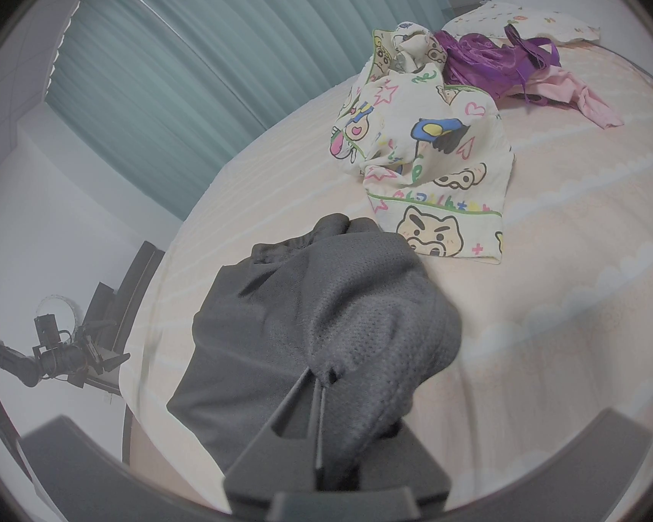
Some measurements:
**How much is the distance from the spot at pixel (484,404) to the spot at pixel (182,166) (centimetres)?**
230.8 centimeters

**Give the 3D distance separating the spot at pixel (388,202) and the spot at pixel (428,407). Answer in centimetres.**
14.0 centimeters

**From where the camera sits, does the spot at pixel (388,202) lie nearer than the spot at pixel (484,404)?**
No

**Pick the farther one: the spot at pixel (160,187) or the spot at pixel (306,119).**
The spot at pixel (160,187)

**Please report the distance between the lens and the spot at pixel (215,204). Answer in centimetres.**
63.6 centimeters

